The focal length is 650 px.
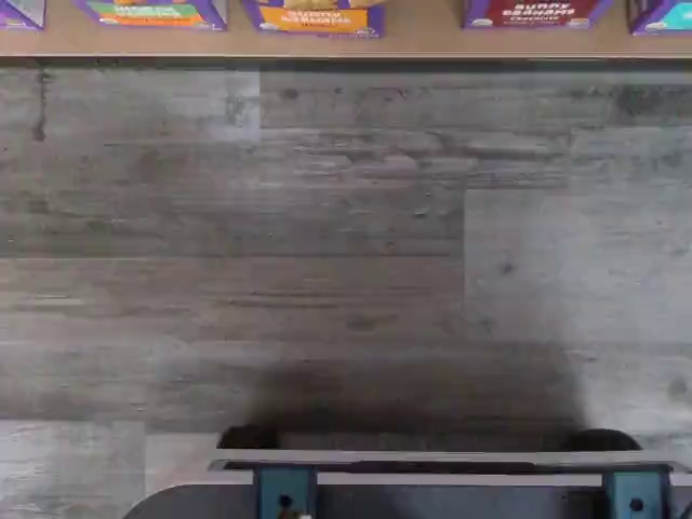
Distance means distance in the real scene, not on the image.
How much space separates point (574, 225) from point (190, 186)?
466 millimetres

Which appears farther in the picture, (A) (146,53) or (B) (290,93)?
(B) (290,93)

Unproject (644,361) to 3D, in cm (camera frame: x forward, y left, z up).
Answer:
(78.5, -34.6, -10.8)

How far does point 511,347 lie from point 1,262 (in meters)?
0.630

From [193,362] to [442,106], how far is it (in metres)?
0.434

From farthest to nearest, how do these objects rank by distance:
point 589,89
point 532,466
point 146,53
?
1. point 589,89
2. point 146,53
3. point 532,466

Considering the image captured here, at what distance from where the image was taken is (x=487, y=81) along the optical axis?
0.786 metres

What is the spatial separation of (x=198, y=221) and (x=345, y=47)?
0.885 ft

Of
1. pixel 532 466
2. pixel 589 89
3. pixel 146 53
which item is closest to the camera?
pixel 532 466

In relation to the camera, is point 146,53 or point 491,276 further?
point 491,276

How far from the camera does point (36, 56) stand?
0.732 m

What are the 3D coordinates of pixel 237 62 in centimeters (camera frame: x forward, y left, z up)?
(79.3, 14.3, 25.3)

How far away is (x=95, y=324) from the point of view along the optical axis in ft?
2.626

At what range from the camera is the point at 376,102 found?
2.590 ft

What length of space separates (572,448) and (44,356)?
64.1 centimetres

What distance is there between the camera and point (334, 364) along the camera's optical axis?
2.605ft

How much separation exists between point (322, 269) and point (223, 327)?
0.140 m

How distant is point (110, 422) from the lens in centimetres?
80.1

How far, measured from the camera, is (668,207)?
781mm

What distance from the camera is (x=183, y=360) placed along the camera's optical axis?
2.619 ft

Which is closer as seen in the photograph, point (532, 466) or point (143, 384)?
point (532, 466)

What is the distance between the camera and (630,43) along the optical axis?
0.713 meters

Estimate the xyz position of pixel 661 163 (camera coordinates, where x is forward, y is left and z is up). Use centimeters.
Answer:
(78.1, -36.4, 12.8)
